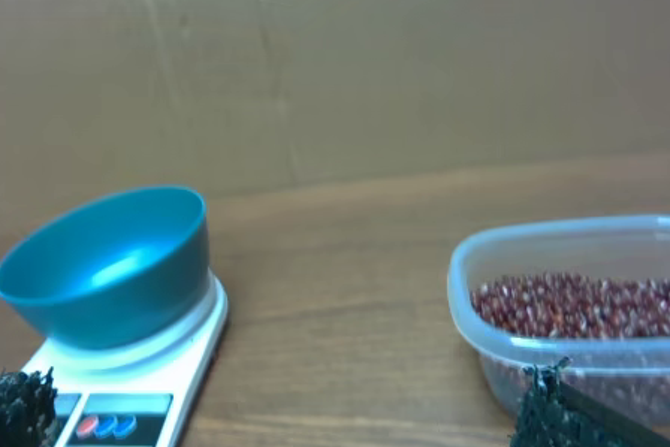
### In a selfie-style mirrored version of this photo, is the blue bowl at (88, 251) on the left side?
A) yes
B) no
B)

### Is there more horizontal room between the white scale at (129, 386) and the right edge of the photo than between it and the left edge?
A) no
B) yes
B)

### Where should a robot be, right or left of the white scale at (129, 386), to push it away from the side edge of the picture it's nearest?
A) right
B) left
B)

